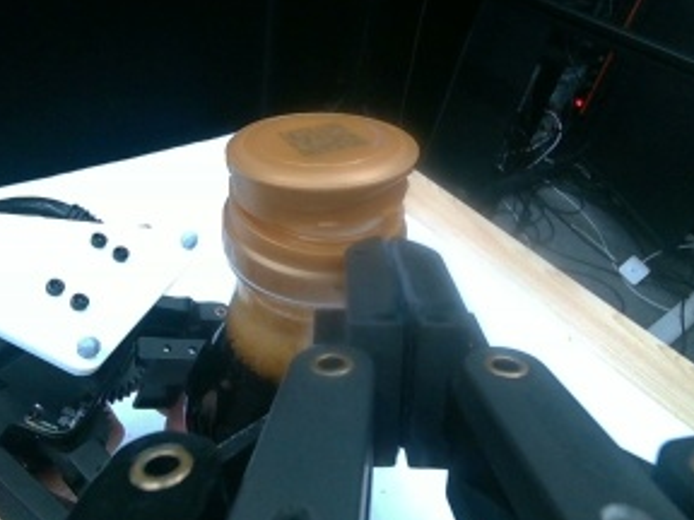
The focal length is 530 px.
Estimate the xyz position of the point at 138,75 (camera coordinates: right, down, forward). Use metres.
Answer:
(-0.402, -0.357, 1.012)

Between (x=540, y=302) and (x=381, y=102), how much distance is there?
3.623 ft

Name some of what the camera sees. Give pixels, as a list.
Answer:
- cap (319, 169)

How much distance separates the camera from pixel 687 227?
5.113ft

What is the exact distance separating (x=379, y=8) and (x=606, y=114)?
37.54 inches

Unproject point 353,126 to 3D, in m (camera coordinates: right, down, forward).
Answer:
(0.002, -0.033, 0.129)

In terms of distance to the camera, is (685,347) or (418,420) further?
(685,347)

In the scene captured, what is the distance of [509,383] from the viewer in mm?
66

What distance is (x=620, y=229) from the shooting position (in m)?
1.769

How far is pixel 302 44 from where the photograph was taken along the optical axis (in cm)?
127.1

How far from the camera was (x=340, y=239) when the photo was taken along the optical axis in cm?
10.6

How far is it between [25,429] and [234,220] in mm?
93

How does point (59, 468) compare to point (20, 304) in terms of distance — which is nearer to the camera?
point (20, 304)

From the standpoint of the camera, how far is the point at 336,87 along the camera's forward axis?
4.753ft

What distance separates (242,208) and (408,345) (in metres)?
0.048

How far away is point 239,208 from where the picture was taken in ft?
0.360

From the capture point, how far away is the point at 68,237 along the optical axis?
133 mm

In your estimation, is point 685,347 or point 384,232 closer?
point 384,232
